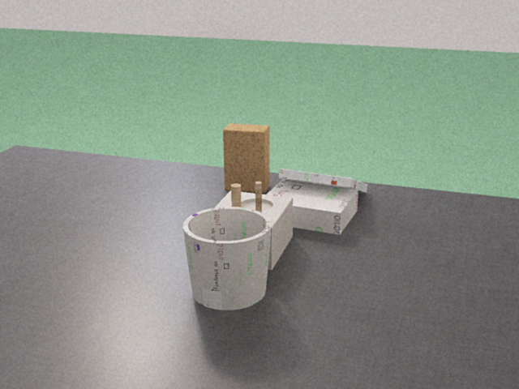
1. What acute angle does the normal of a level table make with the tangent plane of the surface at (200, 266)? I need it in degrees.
5°.
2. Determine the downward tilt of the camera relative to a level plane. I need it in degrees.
22°.
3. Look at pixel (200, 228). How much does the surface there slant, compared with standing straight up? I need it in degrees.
4°.
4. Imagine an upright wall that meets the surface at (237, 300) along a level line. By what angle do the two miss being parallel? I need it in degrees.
6°.
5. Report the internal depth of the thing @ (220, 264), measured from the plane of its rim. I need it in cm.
4.7 centimeters.
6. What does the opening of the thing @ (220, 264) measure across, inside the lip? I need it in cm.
5.7 centimeters.
